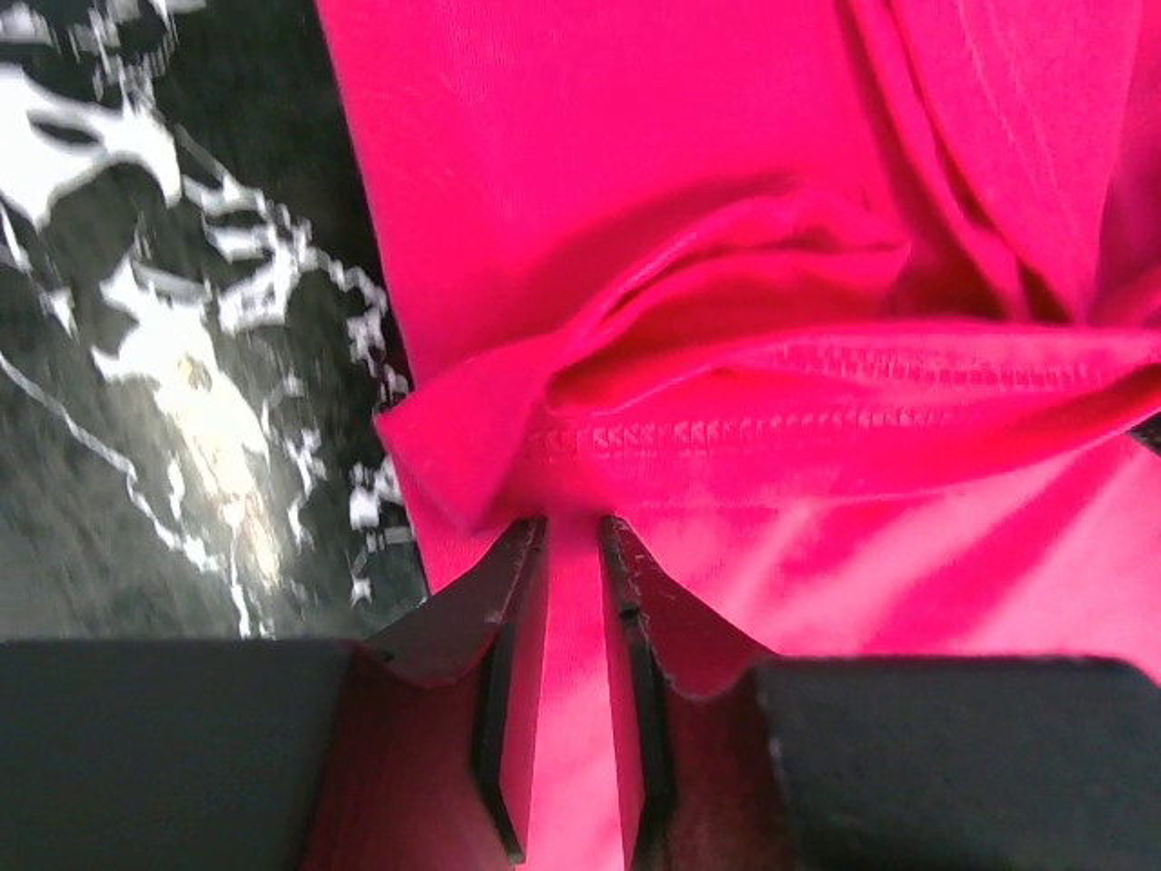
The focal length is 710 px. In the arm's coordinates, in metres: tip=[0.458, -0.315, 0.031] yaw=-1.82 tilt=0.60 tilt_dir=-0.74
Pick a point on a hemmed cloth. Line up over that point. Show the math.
Hemmed cloth: pixel (760, 409)
Going straight down, the gripper lands at: (574, 533)
Error right in the picture ≈ 0.033 m
Error up in the picture ≈ 0.030 m
Picture right, in the arm's axes = (cos(yaw), sin(yaw)) = (cos(-1.82), sin(-1.82)) = (-0.247, -0.969)
Picture up, in the arm's axes = (-sin(yaw), cos(yaw)) = (0.969, -0.247)
Move = error right × picture right + error up × picture up = 0.033 × (-0.247, -0.969) + 0.030 × (0.969, -0.247) = (0.021, -0.039) m
Goal = tip + move = (0.458, -0.315) + (0.021, -0.039) = (0.479, -0.354) m
Distance to move = √(0.021² + (-0.039)²) = 0.044 m
Lined up before moving (within 0.02 m)? 0.044 ≥ 0.02, so no
